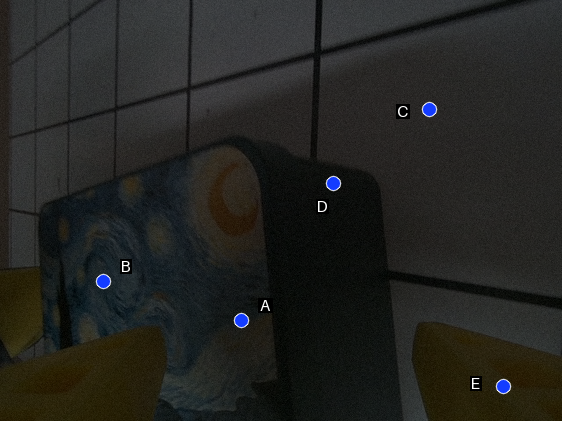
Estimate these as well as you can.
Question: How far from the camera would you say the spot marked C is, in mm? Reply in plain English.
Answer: Relative to the camera, the spot marked C sits at a depth of 134 millimeters.

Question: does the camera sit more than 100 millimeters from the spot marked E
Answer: No.

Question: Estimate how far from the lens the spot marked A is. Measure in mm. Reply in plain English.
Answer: The distance between the camera and the spot marked A comes out to 91 millimeters.

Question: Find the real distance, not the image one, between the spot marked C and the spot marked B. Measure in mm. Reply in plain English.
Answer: Measured point to point, the spot marked C and the spot marked B are 149 millimeters apart.

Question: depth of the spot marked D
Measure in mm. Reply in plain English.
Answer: The range from the camera to the spot marked D is 113 millimeters.

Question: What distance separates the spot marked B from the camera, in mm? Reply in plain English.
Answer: The spot marked B sits 144 millimeters from the camera.

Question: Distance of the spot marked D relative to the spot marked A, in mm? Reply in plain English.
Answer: Going straight from the spot marked A to the spot marked D covers 51 millimeters.

